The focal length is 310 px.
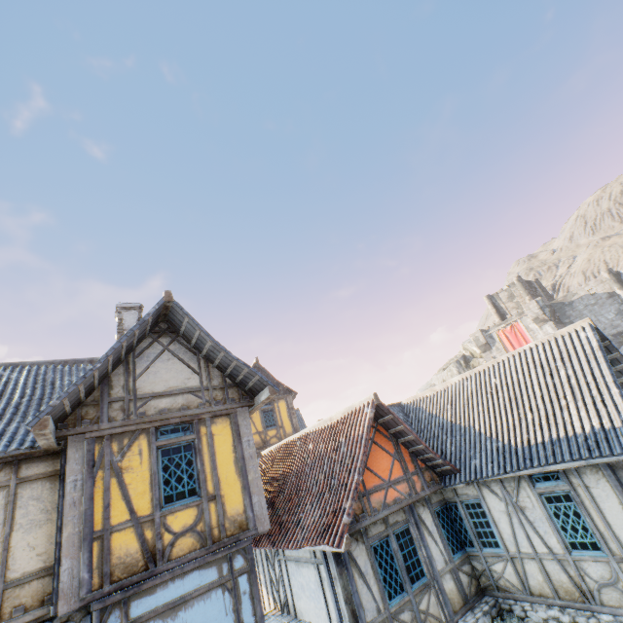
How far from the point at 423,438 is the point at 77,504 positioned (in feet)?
34.6

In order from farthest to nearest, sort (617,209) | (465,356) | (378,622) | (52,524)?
(617,209) → (465,356) → (378,622) → (52,524)

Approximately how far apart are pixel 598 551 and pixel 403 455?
4.59m

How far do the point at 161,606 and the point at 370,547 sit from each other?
501 centimetres

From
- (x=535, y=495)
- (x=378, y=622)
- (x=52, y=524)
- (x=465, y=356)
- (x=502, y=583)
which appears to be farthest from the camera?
(x=465, y=356)

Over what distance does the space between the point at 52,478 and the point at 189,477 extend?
2.87m

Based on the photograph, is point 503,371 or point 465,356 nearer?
point 503,371

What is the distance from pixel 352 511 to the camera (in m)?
7.28

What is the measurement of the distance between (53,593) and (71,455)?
231cm

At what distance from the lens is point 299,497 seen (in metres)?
9.84

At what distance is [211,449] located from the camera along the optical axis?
308 inches

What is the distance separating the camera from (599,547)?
23.1ft

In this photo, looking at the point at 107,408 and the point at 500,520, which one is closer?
the point at 107,408

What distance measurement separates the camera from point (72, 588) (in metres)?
5.59

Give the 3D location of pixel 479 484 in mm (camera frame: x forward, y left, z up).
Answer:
(9273, -4999, -5144)

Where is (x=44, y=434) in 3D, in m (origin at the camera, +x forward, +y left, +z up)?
(5.90, 5.06, -2.33)

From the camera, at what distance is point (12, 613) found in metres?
5.67

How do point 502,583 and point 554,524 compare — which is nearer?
point 554,524

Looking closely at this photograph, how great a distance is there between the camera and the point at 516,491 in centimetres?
842

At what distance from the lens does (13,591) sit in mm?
5805

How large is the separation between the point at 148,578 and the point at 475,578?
9.03 m

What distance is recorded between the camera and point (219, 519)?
7148 millimetres

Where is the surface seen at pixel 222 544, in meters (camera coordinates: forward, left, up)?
(6.92, 1.98, -5.18)
